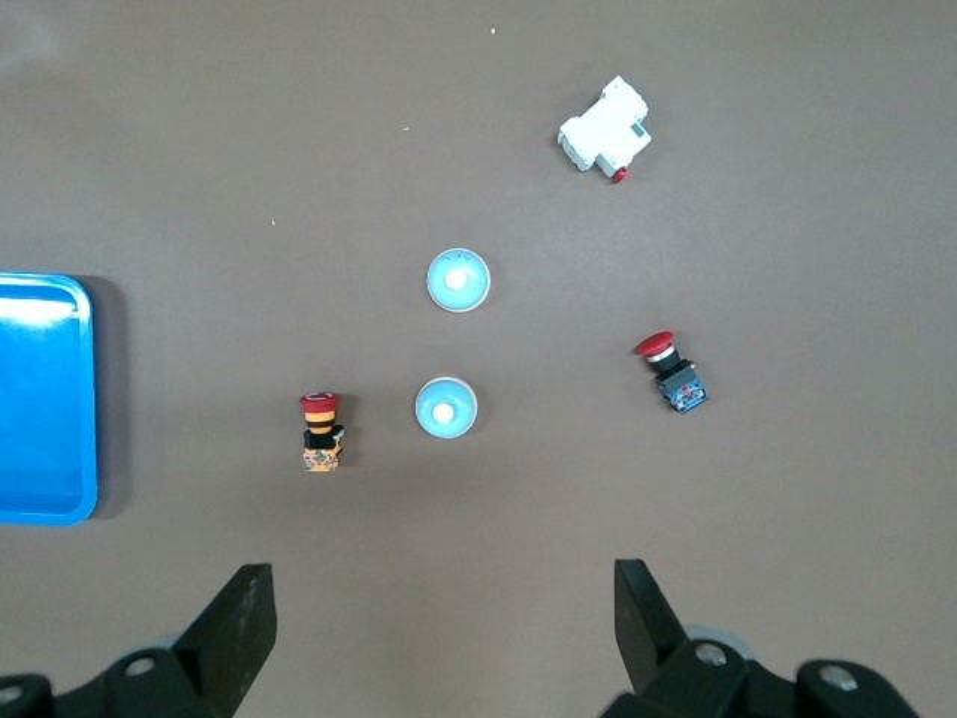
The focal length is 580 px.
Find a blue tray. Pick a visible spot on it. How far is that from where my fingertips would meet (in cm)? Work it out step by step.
Where the fingertips would meet: pixel (443, 572), depth ≈ 16.4 cm
Blue tray: pixel (48, 395), depth ≈ 62.2 cm
Forward = object depth − fingertip depth = 62.2 − 16.4 = 45.8 cm
Right of the fingertips ≈ -46.0 cm
Down from the fingertips ≈ -2.3 cm
Straight-line distance = √(forward² + right² + down²) = √(45.8² + (-46.0)² + (-2.3)²) = 65.0 cm
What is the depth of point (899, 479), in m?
0.596
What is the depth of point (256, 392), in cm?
61.5
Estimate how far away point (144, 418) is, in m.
0.623
